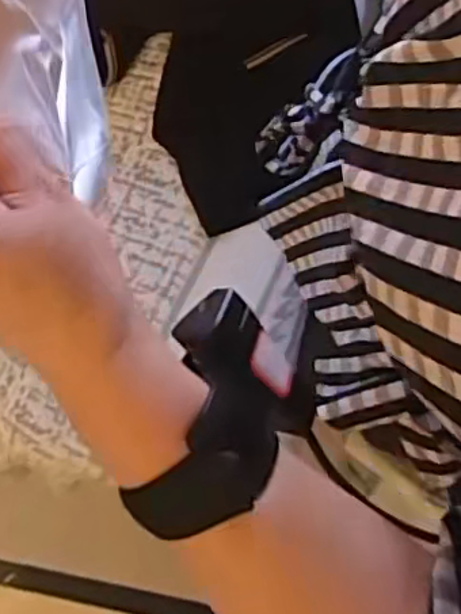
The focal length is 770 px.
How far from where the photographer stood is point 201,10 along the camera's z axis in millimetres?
843

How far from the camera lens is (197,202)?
85.5 cm

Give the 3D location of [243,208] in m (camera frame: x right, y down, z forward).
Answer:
(0.013, -0.113, 0.858)

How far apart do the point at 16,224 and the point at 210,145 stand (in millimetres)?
616

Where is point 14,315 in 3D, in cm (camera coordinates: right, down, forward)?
(-7.8, 0.2, 27.5)

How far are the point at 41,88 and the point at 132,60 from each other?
1.927 feet

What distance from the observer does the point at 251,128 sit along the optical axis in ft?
2.856

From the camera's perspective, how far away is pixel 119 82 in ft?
2.881

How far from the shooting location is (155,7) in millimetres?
830

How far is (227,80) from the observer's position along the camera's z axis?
865mm

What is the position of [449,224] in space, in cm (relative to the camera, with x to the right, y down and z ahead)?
(8.0, -3.2, 29.2)

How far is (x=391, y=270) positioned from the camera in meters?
0.326

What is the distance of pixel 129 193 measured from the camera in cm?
85.5

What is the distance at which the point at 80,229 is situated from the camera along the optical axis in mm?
286
